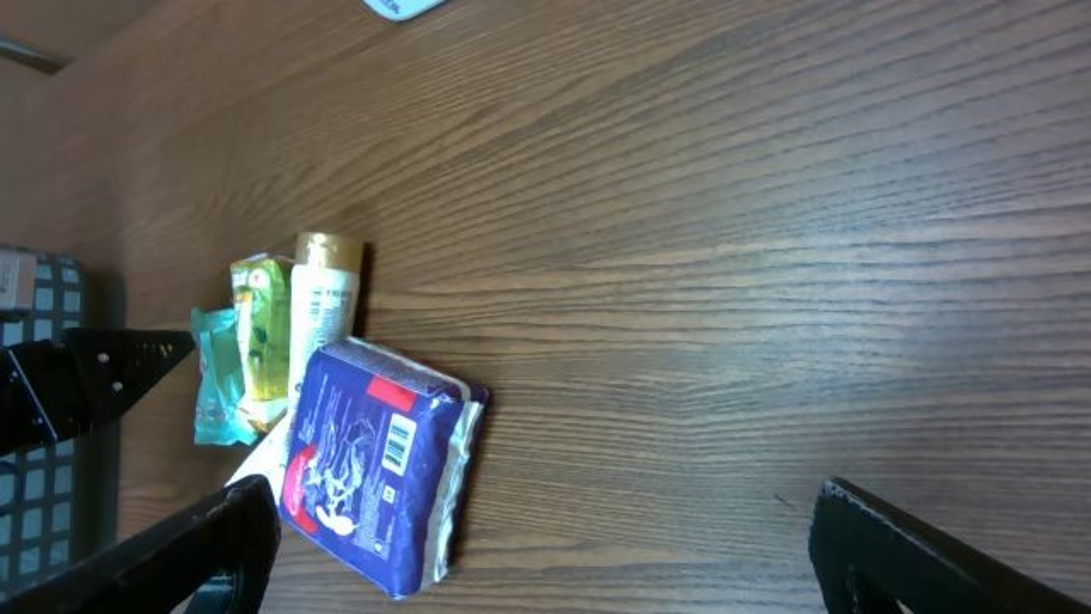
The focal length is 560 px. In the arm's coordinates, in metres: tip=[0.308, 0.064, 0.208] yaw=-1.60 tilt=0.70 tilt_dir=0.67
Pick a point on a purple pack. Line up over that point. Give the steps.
Purple pack: at (387, 417)
Going straight down, the gripper lands at: (742, 403)
Error right in the picture: about -0.194 m
Error up in the picture: about -0.013 m
Picture right, in the arm's axes = (cos(yaw), sin(yaw)) = (cos(-1.60), sin(-1.60)) = (-0.029, -1.000)
Picture up, in the arm's axes = (-sin(yaw), cos(yaw)) = (1.000, -0.029)
Move = error right * picture right + error up * picture up = -0.194 * (-0.029, -1.000) + (-0.013) * (1.000, -0.029) = (-0.007, 0.194) m
Goal = tip + move = (0.308, 0.064) + (-0.007, 0.194) = (0.301, 0.258) m
Length of the move = sqrt((-0.007)^2 + 0.194^2) = 0.194 m
Lined up before the move (within 0.02 m)? 0.194 >= 0.02, so no
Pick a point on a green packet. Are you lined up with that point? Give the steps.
Green packet: at (263, 272)
Going straight down, the gripper lands at: (742, 403)
Error right in the picture: about -0.342 m
Error up in the picture: about 0.087 m
Picture right, in the arm's axes = (cos(yaw), sin(yaw)) = (cos(-1.60), sin(-1.60)) = (-0.029, -1.000)
Picture up, in the arm's axes = (-sin(yaw), cos(yaw)) = (1.000, -0.029)
Move = error right * picture right + error up * picture up = -0.342 * (-0.029, -1.000) + 0.087 * (1.000, -0.029) = (0.097, 0.339) m
Goal = tip + move = (0.308, 0.064) + (0.097, 0.339) = (0.405, 0.403) m
Length of the move = sqrt(0.097^2 + 0.339^2) = 0.353 m
Lined up (within 0.02 m)? 0.353 >= 0.02, so no
